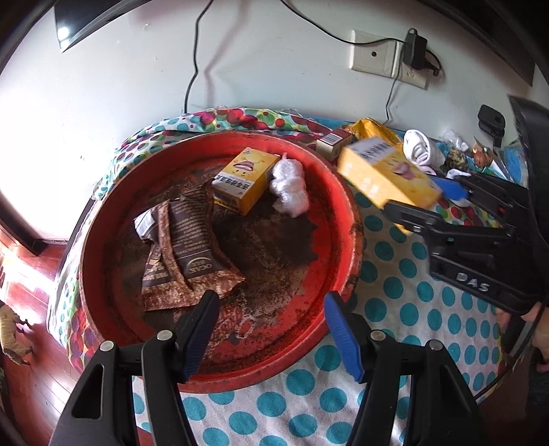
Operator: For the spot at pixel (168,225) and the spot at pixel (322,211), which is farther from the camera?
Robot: the spot at pixel (322,211)
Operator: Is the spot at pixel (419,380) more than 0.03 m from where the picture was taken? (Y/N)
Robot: Y
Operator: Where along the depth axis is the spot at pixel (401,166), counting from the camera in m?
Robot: 0.147 m
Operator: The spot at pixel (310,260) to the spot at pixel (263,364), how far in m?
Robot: 0.113 m
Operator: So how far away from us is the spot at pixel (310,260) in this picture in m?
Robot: 0.210 m
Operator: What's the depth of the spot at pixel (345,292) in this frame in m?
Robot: 0.151 m
